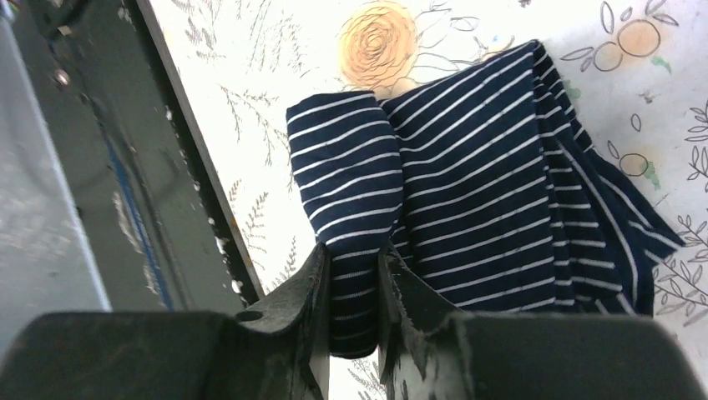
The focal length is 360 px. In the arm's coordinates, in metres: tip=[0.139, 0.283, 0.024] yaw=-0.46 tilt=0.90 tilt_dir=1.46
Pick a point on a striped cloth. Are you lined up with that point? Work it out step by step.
Striped cloth: at (456, 170)
Where the gripper would land if it went straight down: (374, 240)
Offset right in the picture ≈ 0.039 m
Offset up in the picture ≈ 0.031 m
Picture right, in the arm's axes = (cos(yaw), sin(yaw)) = (cos(-0.46), sin(-0.46)) = (0.896, -0.444)
Picture up, in the arm's axes = (-sin(yaw), cos(yaw)) = (0.444, 0.896)
Move = offset right · picture right + offset up · picture up = 0.039 · (0.896, -0.444) + 0.031 · (0.444, 0.896) = (0.049, 0.010) m
Target = tip + move = (0.139, 0.283) + (0.049, 0.010) = (0.188, 0.293) m
Length of the move = √(0.049² + 0.010²) = 0.050 m
Lined up (within 0.02 m)? 0.050 ≥ 0.02, so no
